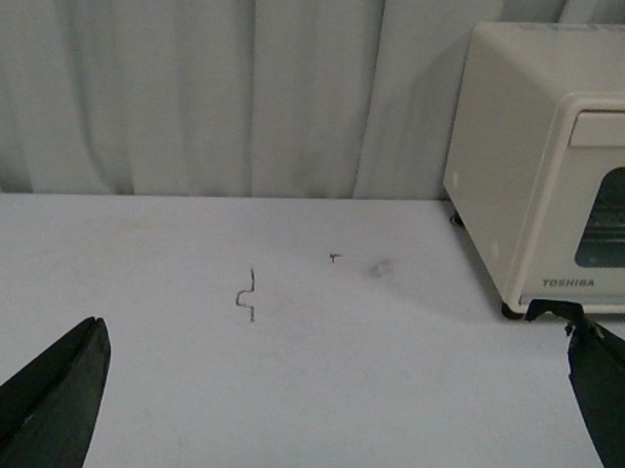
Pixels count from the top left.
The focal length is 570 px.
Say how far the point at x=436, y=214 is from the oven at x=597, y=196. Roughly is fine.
0.21 meters

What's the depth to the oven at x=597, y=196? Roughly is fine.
0.43 meters

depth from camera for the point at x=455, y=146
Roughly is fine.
0.56 meters

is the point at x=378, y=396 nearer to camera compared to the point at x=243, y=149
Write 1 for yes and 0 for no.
1

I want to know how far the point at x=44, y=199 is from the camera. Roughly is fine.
0.60 meters

